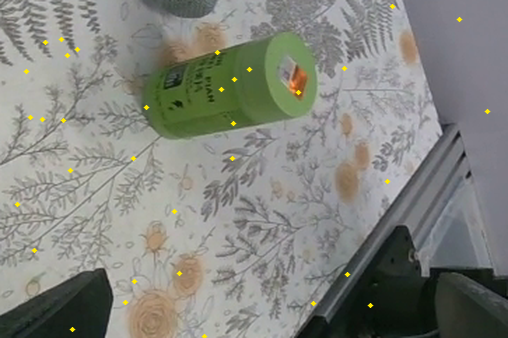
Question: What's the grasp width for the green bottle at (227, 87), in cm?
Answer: 4.7 cm

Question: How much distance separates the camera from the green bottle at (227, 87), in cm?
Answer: 34.9 cm

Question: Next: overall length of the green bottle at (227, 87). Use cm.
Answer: 11.7 cm

